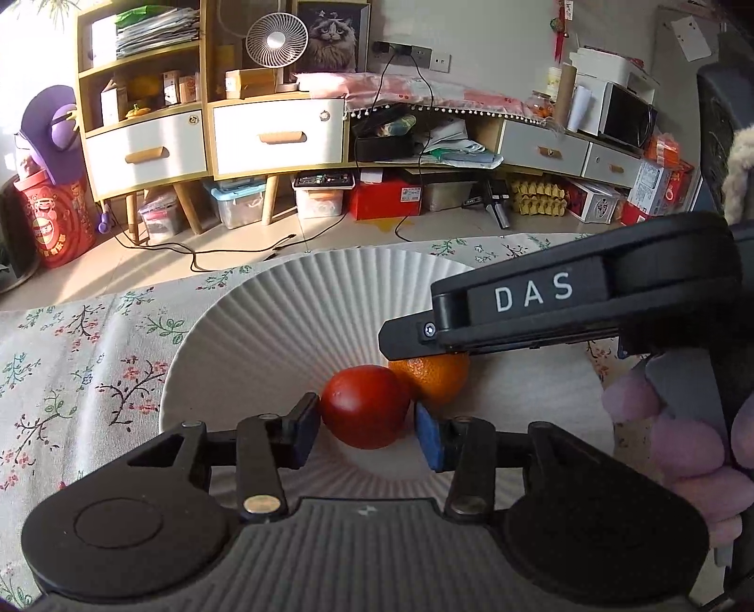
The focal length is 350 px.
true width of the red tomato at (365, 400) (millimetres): 36
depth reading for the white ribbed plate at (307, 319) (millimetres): 193
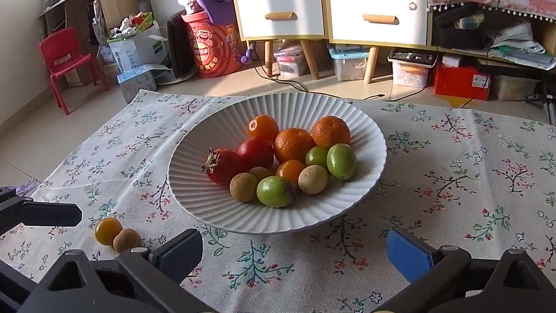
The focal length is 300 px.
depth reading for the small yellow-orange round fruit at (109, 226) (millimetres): 251
